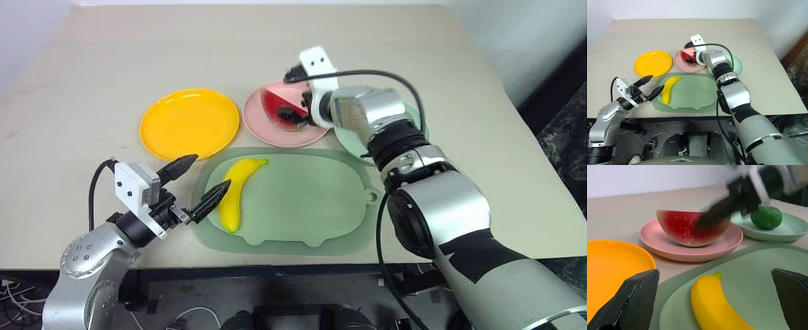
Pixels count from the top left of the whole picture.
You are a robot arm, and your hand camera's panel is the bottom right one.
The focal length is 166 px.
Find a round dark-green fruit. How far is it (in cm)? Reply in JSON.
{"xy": [767, 216], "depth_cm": 37.3}
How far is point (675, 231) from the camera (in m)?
0.280
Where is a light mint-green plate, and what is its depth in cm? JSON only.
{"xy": [796, 230], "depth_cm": 39.7}
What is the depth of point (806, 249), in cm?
34.1
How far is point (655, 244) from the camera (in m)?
0.306
